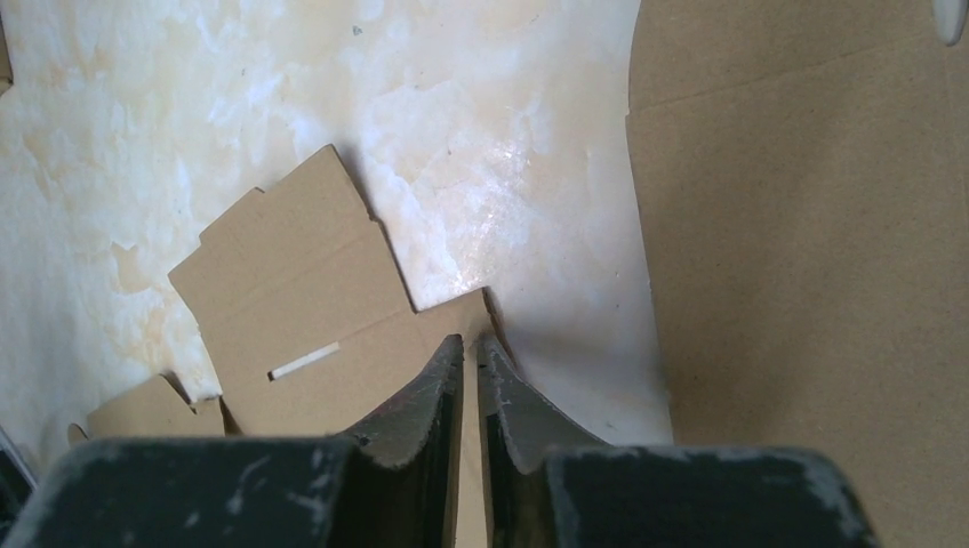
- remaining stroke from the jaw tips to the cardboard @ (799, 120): 14 mm
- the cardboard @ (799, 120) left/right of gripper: right
